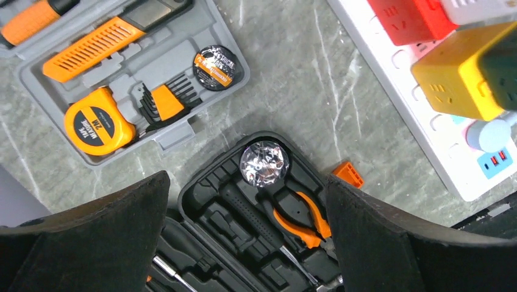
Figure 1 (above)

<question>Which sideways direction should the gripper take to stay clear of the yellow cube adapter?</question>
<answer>left</answer>
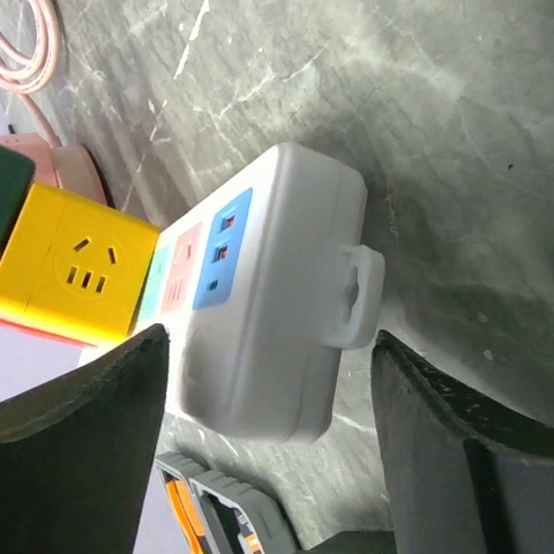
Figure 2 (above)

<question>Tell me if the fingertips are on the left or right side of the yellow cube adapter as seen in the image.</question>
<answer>right</answer>
